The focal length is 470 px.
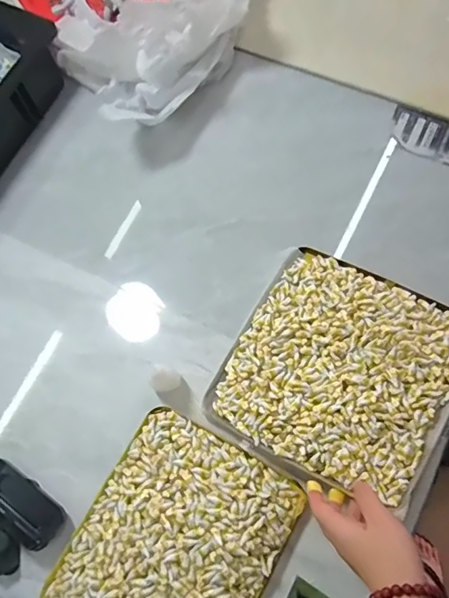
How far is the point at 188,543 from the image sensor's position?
0.466 m

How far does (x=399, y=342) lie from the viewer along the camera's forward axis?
1.657 feet

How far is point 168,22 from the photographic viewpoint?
61.3 centimetres

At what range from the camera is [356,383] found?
49.5 cm

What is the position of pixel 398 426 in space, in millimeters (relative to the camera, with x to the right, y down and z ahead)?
(181, 133, 476)

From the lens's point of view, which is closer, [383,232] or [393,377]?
[393,377]

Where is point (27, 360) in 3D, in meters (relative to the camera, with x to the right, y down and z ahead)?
(-0.242, 0.077, 0.587)

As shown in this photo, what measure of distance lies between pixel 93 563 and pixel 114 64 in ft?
1.922

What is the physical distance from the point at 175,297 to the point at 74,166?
24.1 centimetres

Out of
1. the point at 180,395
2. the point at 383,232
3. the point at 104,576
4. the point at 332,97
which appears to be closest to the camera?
the point at 104,576

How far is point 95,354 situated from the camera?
58.3cm

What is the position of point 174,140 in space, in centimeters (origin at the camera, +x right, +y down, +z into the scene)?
(-6.8, -21.7, 68.0)

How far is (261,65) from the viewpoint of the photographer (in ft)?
2.299

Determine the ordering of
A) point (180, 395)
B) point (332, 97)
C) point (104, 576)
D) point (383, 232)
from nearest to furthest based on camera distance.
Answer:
point (104, 576) → point (180, 395) → point (383, 232) → point (332, 97)

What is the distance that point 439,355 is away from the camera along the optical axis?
49.8 centimetres

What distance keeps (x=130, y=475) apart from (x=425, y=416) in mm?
321

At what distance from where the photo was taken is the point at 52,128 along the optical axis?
2.270ft

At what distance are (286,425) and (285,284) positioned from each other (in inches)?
6.68

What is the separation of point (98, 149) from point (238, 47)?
0.807 ft

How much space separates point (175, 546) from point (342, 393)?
23.4cm

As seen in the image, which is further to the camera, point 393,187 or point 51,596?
point 393,187

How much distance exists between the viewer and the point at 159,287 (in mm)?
613

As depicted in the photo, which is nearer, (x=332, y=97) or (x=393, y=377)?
(x=393, y=377)
